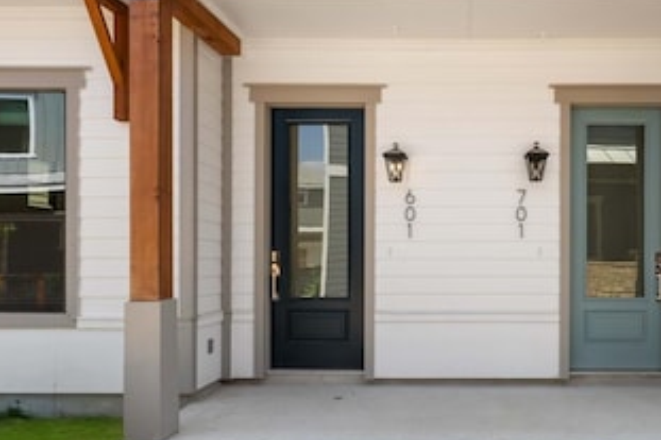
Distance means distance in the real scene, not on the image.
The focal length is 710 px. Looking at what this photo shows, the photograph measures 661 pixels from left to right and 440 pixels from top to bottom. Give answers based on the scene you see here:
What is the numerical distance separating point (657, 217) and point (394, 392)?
2791 mm

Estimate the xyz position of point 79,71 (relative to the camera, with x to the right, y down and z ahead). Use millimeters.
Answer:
(-1896, -1152, 6022)

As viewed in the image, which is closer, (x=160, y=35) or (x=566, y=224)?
(x=160, y=35)

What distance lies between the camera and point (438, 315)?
243 inches

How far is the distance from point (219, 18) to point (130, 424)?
3195 mm

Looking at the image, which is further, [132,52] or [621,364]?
[621,364]

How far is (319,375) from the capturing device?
6.38 meters

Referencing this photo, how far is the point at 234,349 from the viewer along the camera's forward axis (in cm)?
643

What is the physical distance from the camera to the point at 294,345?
6.50m

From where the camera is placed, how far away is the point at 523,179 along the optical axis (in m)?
6.07

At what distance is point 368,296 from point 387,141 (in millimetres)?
1384

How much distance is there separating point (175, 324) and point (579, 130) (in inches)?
148

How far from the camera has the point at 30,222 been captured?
6.15 metres

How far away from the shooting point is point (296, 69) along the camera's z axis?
21.2ft

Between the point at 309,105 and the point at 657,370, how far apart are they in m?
3.91

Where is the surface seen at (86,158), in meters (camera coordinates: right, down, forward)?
(-1.84, -0.47, 5.98)

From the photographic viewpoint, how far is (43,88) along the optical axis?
240 inches

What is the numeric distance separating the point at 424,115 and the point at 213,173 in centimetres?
187

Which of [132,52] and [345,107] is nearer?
[132,52]

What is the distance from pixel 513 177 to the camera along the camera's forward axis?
6093 millimetres

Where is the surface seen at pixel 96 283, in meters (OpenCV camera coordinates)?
(-1.77, 0.51, 5.94)
